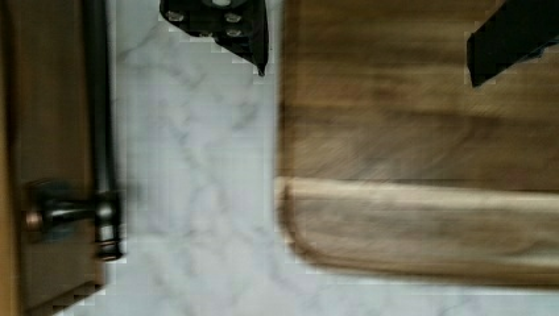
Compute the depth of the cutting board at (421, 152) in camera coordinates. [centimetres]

about 38 cm

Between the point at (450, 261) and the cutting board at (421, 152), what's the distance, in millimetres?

about 105 mm

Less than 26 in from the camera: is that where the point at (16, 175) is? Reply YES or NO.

YES

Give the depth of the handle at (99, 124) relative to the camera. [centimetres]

about 34 cm

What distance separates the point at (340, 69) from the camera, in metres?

about 0.39 m

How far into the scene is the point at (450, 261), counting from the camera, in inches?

about 15 in

